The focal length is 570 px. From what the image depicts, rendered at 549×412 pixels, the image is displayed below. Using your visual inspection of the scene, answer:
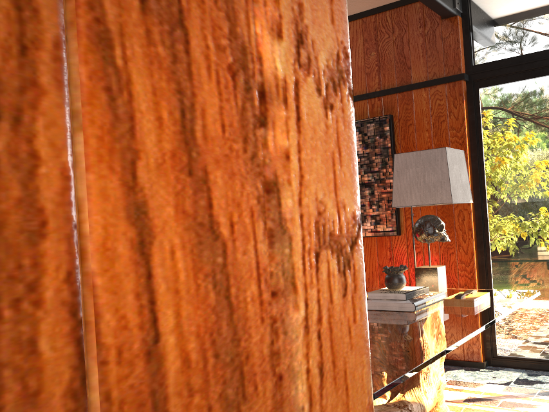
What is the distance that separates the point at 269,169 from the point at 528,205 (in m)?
3.84

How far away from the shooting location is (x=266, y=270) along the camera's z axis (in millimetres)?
204

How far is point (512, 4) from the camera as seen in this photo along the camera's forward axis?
12.2 ft

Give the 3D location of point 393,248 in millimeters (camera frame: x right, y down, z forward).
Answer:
(869, 308, 4149)

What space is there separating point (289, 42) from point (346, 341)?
0.42ft

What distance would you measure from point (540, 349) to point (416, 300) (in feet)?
5.46

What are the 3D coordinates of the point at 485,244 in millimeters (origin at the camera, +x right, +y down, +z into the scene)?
(1423, 263, 3834)

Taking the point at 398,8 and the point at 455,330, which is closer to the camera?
the point at 455,330

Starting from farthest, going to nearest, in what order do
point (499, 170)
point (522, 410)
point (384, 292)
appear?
point (499, 170) > point (522, 410) > point (384, 292)

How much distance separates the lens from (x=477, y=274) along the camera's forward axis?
3.83m

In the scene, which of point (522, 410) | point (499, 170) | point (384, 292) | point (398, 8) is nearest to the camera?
point (384, 292)

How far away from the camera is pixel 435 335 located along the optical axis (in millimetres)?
1918

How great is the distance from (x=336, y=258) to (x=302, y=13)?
0.10 meters

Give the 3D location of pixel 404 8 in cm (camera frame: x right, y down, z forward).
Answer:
(92, -140, 408)

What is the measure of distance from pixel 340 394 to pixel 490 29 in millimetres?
4035

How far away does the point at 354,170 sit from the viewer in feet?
0.86

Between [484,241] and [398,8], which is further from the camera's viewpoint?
[398,8]

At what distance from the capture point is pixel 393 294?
8.32 ft

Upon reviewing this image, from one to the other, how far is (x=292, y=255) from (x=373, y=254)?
4.11 metres

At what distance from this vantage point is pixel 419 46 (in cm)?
401

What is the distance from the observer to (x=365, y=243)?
4.28 m

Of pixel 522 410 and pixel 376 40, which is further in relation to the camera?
pixel 376 40

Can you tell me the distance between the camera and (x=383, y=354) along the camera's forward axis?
170 cm
